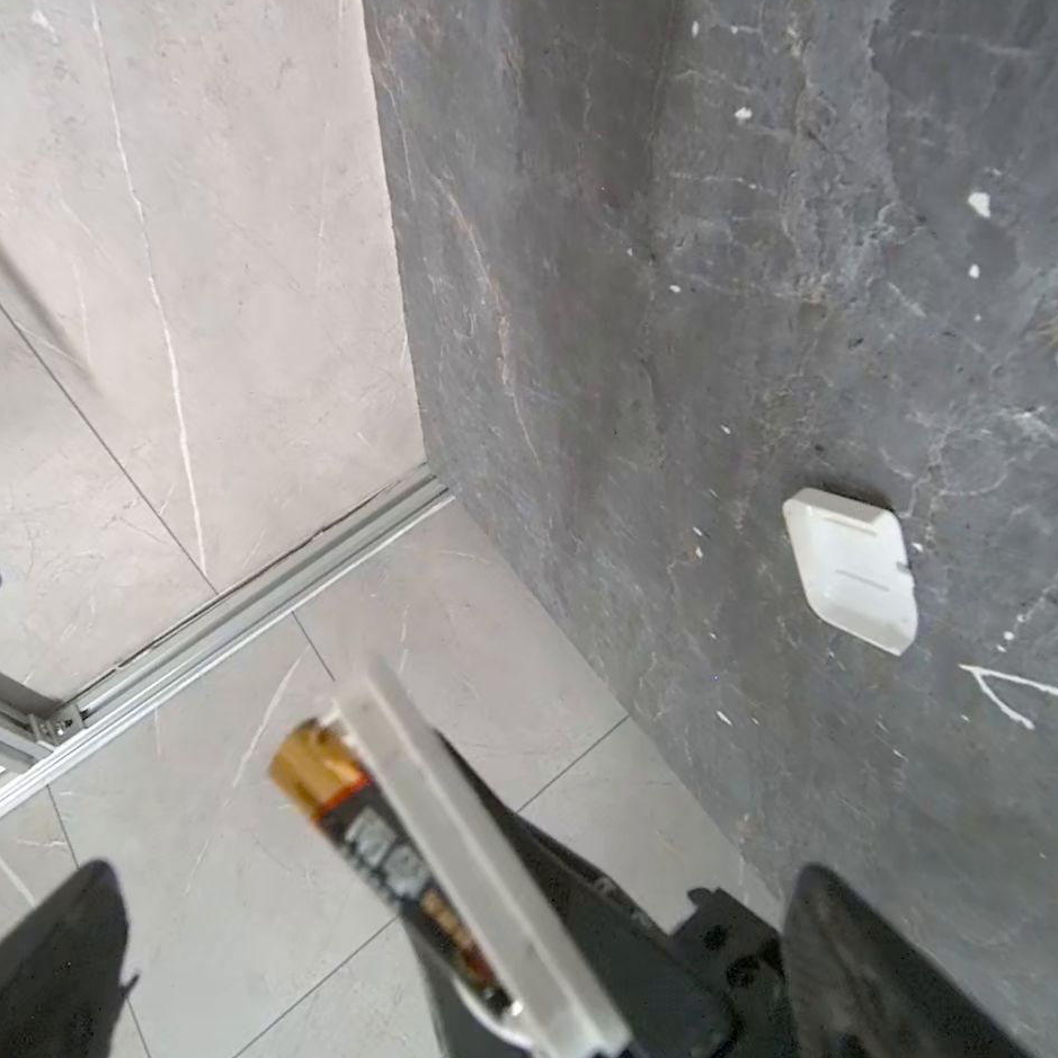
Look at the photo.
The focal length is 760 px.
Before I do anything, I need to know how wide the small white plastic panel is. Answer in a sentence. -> For the small white plastic panel, the width is 0.038 m.
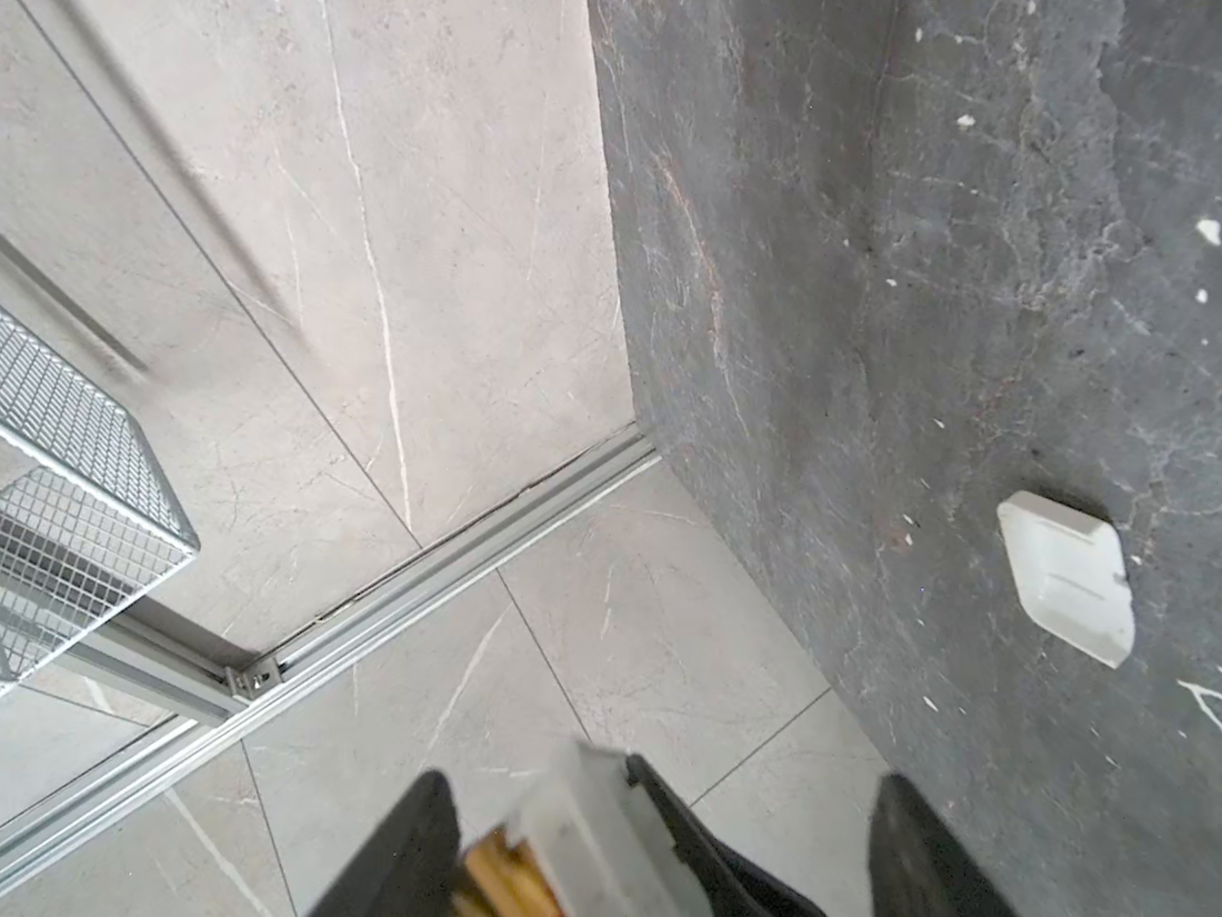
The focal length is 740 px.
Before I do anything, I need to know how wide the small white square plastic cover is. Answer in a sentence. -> For the small white square plastic cover, the width is 0.040 m.
